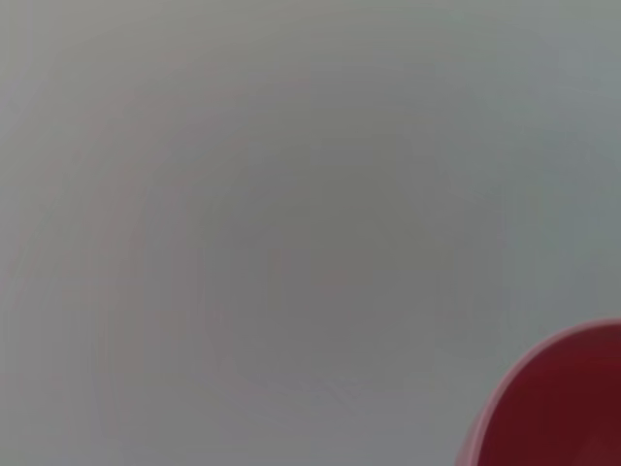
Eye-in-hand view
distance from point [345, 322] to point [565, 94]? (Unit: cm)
Around 26.0 cm.
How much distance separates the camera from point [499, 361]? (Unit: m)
It's 0.424 m away.
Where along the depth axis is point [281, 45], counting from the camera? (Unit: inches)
Looks like 18.6 in.
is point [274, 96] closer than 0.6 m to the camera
Yes.
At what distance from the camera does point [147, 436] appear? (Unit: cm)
Looks like 39.6 cm.
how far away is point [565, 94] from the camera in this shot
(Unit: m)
I'd say 0.483 m.
